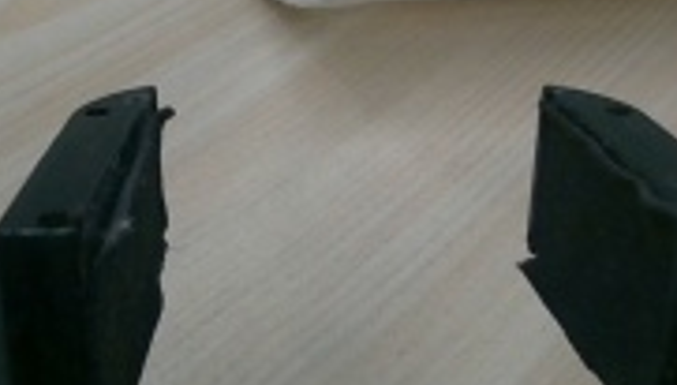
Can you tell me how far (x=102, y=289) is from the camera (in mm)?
73

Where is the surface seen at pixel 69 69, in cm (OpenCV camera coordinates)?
(-6.1, -2.8, 17.9)

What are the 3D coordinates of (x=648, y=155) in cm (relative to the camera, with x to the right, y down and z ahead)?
(3.1, -0.4, 8.5)

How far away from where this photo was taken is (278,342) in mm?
158

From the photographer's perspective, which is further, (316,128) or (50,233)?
(316,128)

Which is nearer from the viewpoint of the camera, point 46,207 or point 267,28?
point 46,207

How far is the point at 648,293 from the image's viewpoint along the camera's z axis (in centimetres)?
7.9

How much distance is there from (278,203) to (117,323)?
9.6 centimetres

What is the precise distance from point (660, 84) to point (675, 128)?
0.045 feet

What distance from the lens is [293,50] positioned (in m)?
0.193

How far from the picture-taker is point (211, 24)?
0.633ft

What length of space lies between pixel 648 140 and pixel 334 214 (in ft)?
0.304

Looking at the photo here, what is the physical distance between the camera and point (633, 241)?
8.1 centimetres

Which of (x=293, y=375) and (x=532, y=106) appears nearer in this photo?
(x=293, y=375)

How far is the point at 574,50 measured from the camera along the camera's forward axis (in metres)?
0.208

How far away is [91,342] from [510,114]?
0.464 feet

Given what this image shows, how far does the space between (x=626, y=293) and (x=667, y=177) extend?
12 millimetres

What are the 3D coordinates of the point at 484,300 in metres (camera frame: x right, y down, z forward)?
(0.029, 0.021, 0.170)

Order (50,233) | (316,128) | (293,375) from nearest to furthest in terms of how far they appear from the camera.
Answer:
(50,233)
(293,375)
(316,128)

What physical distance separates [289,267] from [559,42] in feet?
0.313

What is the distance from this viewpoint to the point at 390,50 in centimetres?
19.8

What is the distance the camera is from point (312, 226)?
0.562ft

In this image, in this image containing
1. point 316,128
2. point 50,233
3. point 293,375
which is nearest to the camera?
point 50,233
